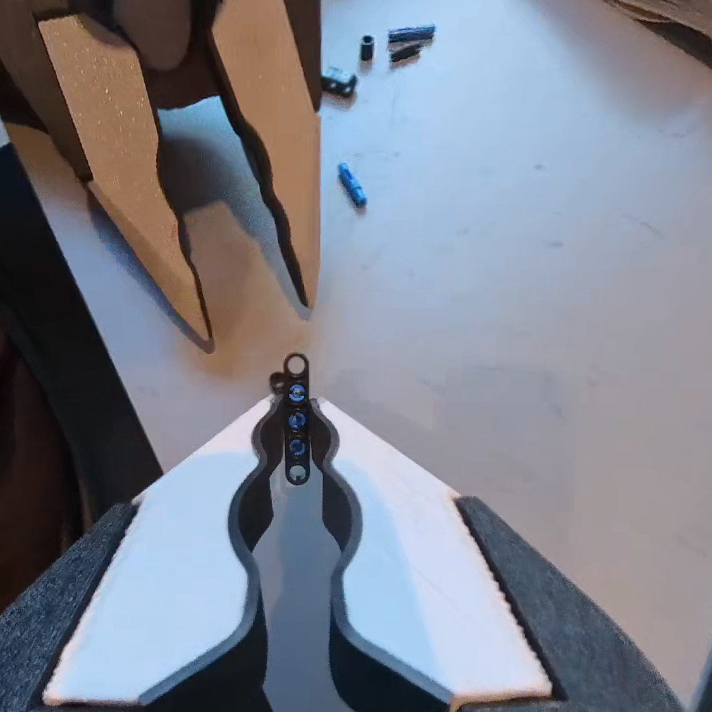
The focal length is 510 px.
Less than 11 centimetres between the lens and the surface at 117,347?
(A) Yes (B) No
B

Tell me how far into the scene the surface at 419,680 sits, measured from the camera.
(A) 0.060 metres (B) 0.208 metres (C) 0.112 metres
A

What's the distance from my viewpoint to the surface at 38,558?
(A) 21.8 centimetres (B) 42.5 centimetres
A

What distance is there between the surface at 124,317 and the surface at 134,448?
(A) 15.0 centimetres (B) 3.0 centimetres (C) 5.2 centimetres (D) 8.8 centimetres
D

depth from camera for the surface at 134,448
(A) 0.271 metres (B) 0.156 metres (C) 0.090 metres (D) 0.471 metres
A

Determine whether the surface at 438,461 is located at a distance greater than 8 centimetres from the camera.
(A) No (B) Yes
B

